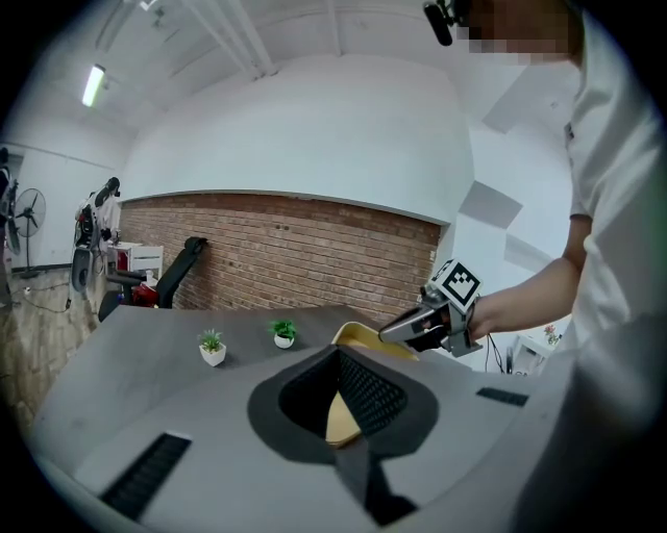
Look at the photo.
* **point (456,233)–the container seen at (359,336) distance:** 900 mm
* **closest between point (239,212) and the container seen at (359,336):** the container seen at (359,336)
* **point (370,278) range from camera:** 1047 mm
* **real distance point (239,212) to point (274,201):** 343 mm
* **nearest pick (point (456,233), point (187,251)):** point (456,233)
